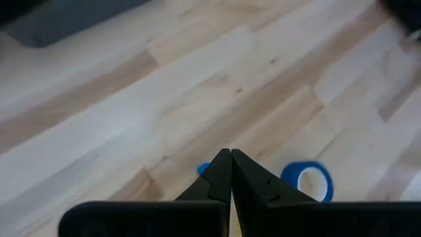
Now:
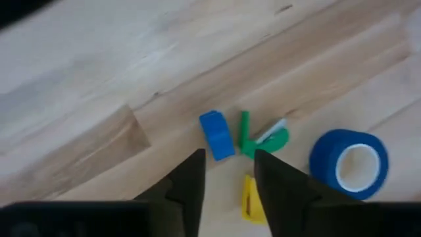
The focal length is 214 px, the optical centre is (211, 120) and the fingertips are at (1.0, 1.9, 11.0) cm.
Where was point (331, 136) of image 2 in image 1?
[290, 167]
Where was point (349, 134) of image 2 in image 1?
[300, 163]
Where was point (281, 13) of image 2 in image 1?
[237, 95]
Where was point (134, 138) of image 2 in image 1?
[152, 191]
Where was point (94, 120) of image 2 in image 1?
[121, 182]
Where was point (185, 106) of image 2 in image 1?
[186, 162]
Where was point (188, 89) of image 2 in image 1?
[186, 151]
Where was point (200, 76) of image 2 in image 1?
[193, 141]
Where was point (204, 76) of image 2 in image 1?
[195, 140]
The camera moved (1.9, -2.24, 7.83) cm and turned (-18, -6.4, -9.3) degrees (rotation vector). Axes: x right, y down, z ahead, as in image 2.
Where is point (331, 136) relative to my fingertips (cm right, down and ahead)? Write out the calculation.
Same point in image 1: (290, 167)
Lens distortion: small
Corrected for the turn = (290, 167) rotated by (18, 6.4, 9.3) degrees = (312, 114)
Parallax in y = 114 - 136 = -22 px
Pixels from centre = 114 - 120 = -6 px
Depth = (focal length * move down - pixels from centre * move ahead) / parallax = (214 * (-2.24) - (-6) * 7.83) / (-22) = (-479.36 - (-46.98)) / (-22) = -432.38 / (-22) = 19.7 cm
Right of the camera = (x - centre x) * depth / focal length = (331 - 211) * 19.7 / 214 = 11.0 cm
Down from the camera = (y - centre y) * depth / focal length = (136 - 120) * 19.7 / 214 = 1.5 cm
From the fingertips = (right, down, depth) - fingertips = (11.0, 1.5, 19.7) - (1.0, 1.9, 11.0) = (10.0, -0.4, 8.7) cm
Between the fingers? no
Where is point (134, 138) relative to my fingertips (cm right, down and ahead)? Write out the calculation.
Same point in image 1: (152, 191)
Lens distortion: small
Corrected for the turn = (152, 191) rotated by (18, 6.4, 9.3) degrees = (175, 113)
Parallax in x = 175 - 134 = 41 px
Pixels from centre = 175 - 211 = -36 px
Depth = (focal length * move right - pixels from centre * move ahead) / parallax = (214 * 1.9 - (-36) * 7.83) / 41 = (406.6 - (-281.88)) / 41 = 688.48 / 41 = 16.8 cm
Right of the camera = (x - centre x) * depth / focal length = (134 - 211) * 16.8 / 214 = -6.0 cm
Down from the camera = (y - centre y) * depth / focal length = (138 - 120) * 16.8 / 214 = 1.4 cm
From the fingertips = (right, down, depth) - fingertips = (-6.0, 1.4, 16.8) - (1.0, 1.9, 11.0) = (-7.0, -0.5, 5.8) cm
Between the fingers? no
